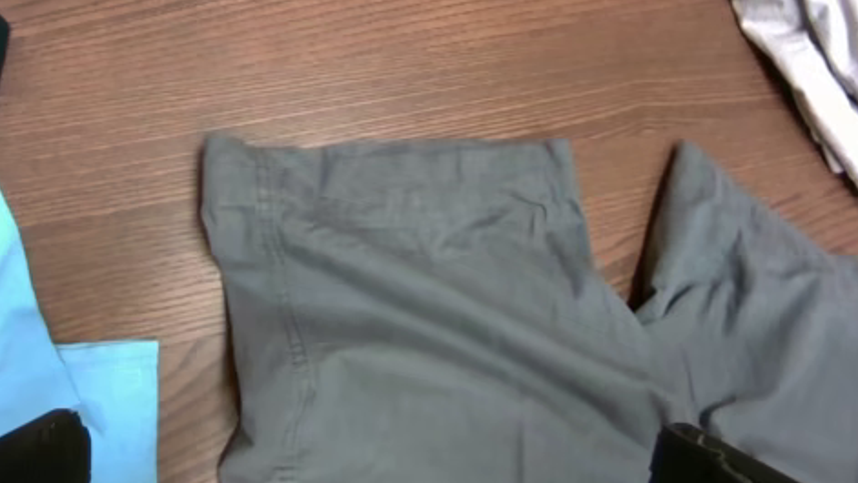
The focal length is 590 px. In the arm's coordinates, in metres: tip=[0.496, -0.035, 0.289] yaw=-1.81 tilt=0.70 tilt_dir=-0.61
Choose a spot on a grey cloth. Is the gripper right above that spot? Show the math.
Grey cloth: at (463, 385)
Spot straight below the gripper: (236, 371)
Gap right in the image ≈ 0.157 m
Gap up in the image ≈ -0.010 m
Image right, in the arm's axes = (cos(yaw), sin(yaw)) = (cos(-1.81), sin(-1.81)) = (-0.237, -0.972)
Image up, in the arm's axes = (-sin(yaw), cos(yaw)) = (0.972, -0.237)
Move = gap right × image right + gap up × image up = 0.157 × (-0.237, -0.972) + (-0.010) × (0.972, -0.237) = (-0.047, -0.150) m
New position = tip + move = (0.496, -0.035) + (-0.047, -0.150) = (0.449, -0.185) m
Length of the move = √((-0.047)² + (-0.150)²) = 0.157 m
Lined up (within 0.02 m)? 0.157 ≥ 0.02, so no
